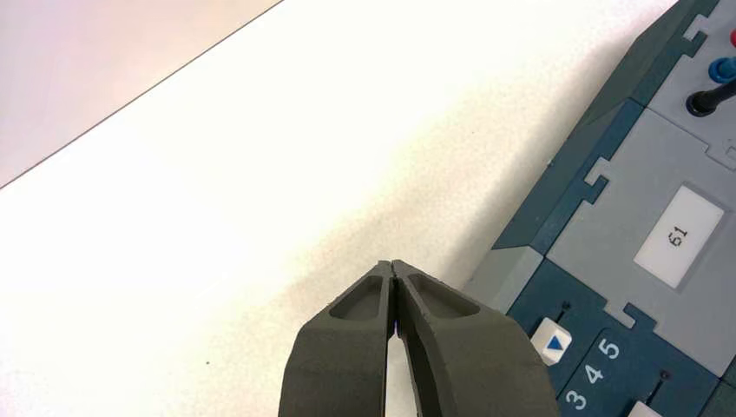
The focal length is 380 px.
I want to know how far the spot at pixel (x=119, y=173) is from the camera.
310 millimeters.
Guess how far the spot at pixel (x=68, y=104) is from the lens.
306 millimeters.
Tell me the distance from the camera to the spot at pixel (x=255, y=155).
306 millimeters.
checking depth order, the spot at pixel (x=481, y=289) or the spot at pixel (x=365, y=138) nearer the camera?
The spot at pixel (x=481, y=289).
Camera distance of the spot at pixel (x=321, y=190)?
300 millimeters.
how far between the spot at pixel (x=365, y=138) and the spot at pixel (x=68, y=104)
246 millimeters.
